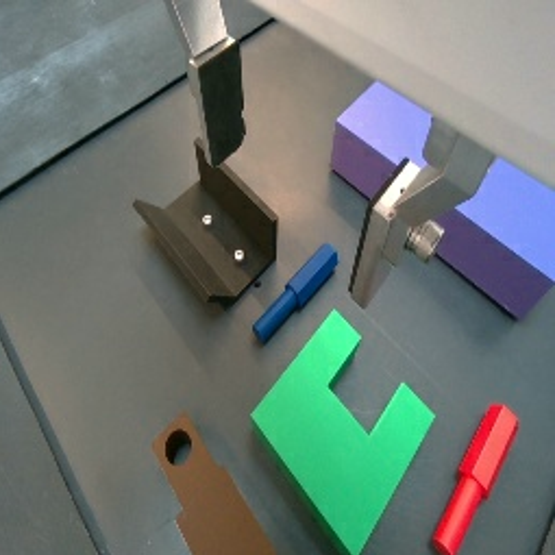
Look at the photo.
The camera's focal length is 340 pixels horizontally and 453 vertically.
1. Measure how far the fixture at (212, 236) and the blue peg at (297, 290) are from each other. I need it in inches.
4.1 inches
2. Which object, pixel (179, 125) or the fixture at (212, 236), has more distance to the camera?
Pixel (179, 125)
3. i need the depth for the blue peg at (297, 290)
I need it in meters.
0.315 meters
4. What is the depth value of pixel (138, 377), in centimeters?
29.6 centimeters
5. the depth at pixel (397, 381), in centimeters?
30.0 centimeters
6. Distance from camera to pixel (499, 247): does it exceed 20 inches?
No
